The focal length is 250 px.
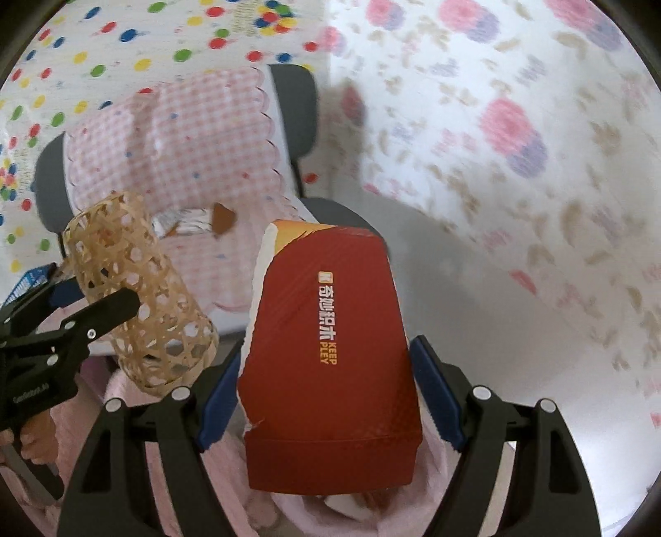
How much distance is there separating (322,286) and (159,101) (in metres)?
0.607

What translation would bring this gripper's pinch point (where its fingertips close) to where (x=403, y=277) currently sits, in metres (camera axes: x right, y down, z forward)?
(0.215, -0.040, 0.601)

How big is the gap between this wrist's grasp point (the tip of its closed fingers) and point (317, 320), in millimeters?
22

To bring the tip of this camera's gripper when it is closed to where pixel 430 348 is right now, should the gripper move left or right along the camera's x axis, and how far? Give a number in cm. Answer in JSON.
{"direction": "right", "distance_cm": 4.2}

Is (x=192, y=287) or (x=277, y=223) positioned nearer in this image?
(x=277, y=223)

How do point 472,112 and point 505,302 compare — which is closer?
point 472,112

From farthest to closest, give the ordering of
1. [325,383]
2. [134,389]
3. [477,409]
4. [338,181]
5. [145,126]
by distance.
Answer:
[338,181], [145,126], [134,389], [325,383], [477,409]

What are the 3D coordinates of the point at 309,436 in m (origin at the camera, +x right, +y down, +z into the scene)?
(-0.008, 0.061, 0.085)

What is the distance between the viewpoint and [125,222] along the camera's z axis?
4.33 inches

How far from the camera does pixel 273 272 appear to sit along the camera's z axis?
0.130 m

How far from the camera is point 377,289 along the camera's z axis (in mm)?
135

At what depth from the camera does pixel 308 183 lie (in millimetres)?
884

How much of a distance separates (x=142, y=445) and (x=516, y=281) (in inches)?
21.73

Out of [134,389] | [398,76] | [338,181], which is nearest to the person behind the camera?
[134,389]

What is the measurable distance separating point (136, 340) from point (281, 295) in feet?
0.341

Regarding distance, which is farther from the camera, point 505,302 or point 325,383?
point 505,302

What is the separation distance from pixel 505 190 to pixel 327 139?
64.7 cm

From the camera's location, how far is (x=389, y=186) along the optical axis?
2.124 ft

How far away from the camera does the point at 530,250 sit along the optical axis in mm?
354

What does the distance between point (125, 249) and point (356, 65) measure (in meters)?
0.763

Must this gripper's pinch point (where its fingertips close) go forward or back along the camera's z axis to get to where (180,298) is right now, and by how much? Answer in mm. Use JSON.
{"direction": "forward", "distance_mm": 30}

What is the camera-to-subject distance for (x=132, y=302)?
0.113 metres

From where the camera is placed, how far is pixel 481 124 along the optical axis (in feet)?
1.143

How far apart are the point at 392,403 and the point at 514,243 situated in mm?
445

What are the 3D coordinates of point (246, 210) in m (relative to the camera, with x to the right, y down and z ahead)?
(-0.183, -0.151, 0.527)

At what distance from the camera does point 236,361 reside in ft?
0.314

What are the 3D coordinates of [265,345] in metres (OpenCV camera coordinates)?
(-0.028, 0.029, 0.105)
